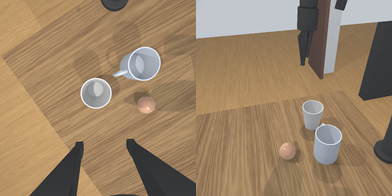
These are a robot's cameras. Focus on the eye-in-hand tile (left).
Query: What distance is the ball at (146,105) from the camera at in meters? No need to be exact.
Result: 0.41 meters
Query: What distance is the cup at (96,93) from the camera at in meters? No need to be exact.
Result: 0.45 meters
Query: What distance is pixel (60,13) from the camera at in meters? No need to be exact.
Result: 1.12 meters
